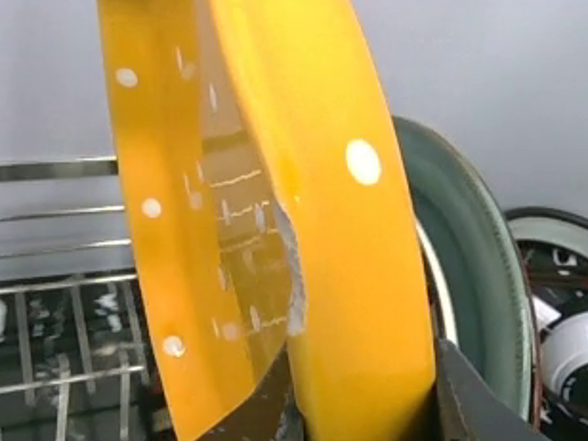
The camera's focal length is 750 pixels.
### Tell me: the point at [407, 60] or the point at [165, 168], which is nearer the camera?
the point at [165, 168]

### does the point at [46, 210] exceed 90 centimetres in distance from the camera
no

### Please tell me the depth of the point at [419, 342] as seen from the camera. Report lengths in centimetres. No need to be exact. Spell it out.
eleven centimetres

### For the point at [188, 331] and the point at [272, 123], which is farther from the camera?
the point at [188, 331]

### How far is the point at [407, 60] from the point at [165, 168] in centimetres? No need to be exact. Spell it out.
twenty centimetres

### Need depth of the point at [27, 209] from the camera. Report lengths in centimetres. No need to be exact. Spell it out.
forty-two centimetres

